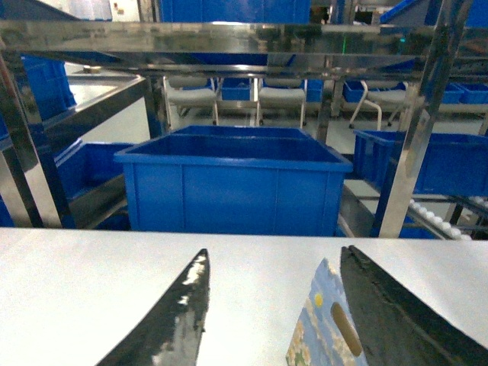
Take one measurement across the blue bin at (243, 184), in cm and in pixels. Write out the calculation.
Real size ≈ 43.5 cm
Opposite edges: (125, 180), (342, 189)
Size in pixels = √((342 − 125)² + (189 − 180)²) = 217 px
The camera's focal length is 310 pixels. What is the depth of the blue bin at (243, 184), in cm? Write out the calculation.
Depth = focal length × real size / size in pixels = 310 × 43.5 / 217 = 62.1 cm
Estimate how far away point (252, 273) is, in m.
0.493
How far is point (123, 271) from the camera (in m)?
0.490
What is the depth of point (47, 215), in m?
0.587
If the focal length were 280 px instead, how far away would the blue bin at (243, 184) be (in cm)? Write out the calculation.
Depth = focal length × real size / size in pixels = 280 × 43.5 / 217 = 56.1 cm
